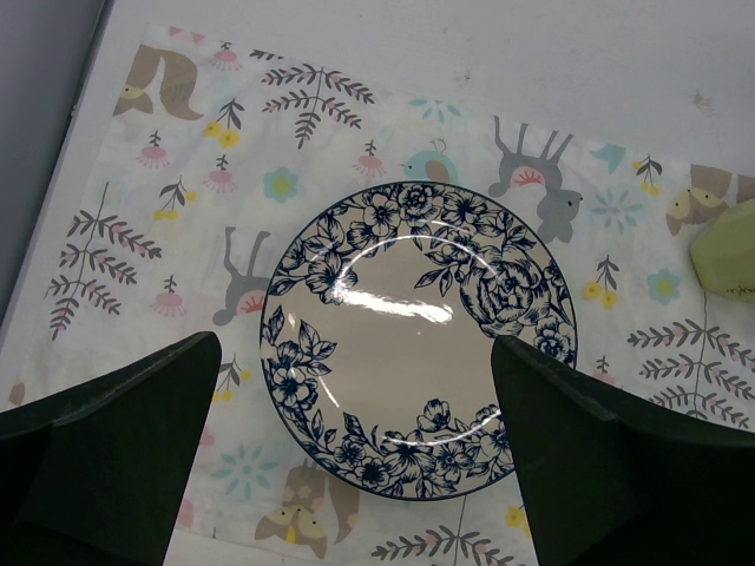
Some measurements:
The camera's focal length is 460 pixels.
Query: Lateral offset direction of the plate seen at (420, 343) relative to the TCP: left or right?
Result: Right
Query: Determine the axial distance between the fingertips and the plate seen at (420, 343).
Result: 10 cm
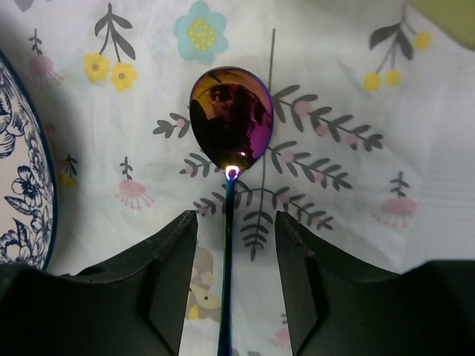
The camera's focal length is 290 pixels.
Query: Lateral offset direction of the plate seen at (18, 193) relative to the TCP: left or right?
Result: Left
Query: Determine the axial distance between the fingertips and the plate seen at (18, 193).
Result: 2 cm
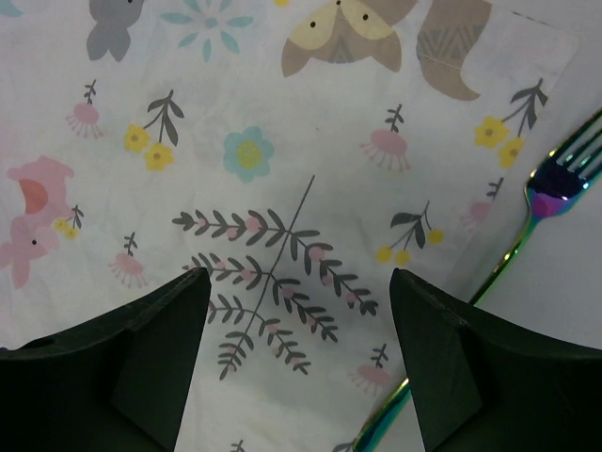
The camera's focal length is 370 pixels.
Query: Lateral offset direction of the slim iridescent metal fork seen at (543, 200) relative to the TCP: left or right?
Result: Right
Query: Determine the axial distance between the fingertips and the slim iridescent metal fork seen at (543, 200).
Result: 4 cm
